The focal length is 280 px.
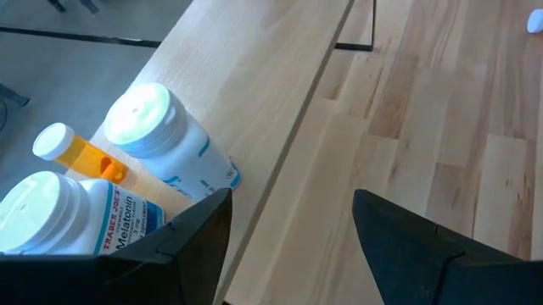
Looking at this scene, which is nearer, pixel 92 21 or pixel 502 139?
pixel 502 139

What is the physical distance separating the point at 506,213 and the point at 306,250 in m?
0.202

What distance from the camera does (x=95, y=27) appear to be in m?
2.621

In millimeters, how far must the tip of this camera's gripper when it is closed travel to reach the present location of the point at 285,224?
225

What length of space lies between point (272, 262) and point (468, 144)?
0.259 m

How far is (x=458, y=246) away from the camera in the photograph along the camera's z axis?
0.063m

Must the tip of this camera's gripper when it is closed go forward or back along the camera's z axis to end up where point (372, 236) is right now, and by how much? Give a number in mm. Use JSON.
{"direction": "back", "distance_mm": 20}

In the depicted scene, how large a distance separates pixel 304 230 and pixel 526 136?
263 millimetres

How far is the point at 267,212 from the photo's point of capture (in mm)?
339

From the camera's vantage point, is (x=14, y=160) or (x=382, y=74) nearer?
(x=382, y=74)

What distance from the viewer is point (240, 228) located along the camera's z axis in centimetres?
18.1

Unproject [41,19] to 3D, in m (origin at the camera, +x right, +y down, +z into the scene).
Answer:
(-2.584, -1.509, 3.037)

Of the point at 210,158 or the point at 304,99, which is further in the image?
the point at 304,99

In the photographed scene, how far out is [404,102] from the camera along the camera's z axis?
14.11 inches

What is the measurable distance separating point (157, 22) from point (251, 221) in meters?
2.662

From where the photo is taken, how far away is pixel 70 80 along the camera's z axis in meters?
2.274

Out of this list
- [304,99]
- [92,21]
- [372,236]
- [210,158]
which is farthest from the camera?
[92,21]

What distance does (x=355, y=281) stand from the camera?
0.277 m

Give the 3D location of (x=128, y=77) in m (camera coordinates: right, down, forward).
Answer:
(-1.096, -0.586, 2.064)

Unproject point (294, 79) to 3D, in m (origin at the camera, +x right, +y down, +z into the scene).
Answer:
(0.018, -0.063, 0.229)

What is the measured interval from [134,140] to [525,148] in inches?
14.64

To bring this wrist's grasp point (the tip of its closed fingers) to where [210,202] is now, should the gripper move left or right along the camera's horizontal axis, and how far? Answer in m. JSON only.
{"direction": "left", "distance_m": 0.031}

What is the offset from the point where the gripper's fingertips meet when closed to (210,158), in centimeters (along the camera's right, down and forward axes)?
(-4.7, -1.7, 5.1)

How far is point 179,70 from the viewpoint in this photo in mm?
280

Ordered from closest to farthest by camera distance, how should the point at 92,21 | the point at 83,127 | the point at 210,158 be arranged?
the point at 210,158, the point at 83,127, the point at 92,21

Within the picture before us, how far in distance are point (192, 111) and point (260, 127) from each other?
72 mm

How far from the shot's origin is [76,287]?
3.4 cm
